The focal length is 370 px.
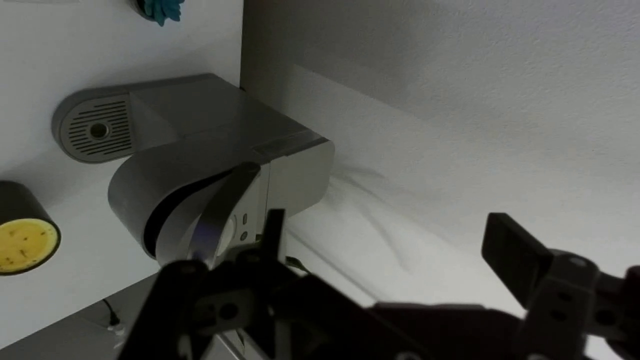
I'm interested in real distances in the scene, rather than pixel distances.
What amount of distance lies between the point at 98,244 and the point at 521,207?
715 mm

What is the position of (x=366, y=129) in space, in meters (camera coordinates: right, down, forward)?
(0.092, -0.104, 0.734)

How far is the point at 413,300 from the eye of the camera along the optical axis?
803mm

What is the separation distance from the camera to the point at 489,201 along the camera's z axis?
2.029ft

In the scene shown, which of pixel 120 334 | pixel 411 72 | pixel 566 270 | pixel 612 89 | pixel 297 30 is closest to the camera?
pixel 566 270

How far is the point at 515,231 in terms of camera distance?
0.14m

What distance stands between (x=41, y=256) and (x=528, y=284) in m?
0.56

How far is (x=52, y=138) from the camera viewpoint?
50.5 cm

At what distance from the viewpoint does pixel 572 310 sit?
0.282 ft

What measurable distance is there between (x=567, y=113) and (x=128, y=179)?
0.56m

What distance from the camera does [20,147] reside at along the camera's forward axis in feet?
1.58

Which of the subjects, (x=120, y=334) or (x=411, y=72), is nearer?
(x=411, y=72)

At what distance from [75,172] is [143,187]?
0.26 metres

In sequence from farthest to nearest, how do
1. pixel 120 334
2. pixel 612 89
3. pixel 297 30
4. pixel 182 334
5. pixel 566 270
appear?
1. pixel 120 334
2. pixel 297 30
3. pixel 612 89
4. pixel 566 270
5. pixel 182 334

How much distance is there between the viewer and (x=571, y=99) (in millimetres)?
489

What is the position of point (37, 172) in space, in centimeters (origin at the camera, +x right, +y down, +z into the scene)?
(-39.5, -1.3, 51.2)

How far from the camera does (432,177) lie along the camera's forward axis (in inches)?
26.56

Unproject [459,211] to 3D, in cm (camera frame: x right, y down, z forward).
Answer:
(25.1, 5.3, 66.2)

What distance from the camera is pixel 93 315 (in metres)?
1.12

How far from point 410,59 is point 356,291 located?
22.37 inches

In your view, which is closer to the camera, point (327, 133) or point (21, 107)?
point (21, 107)

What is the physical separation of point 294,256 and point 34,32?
762mm
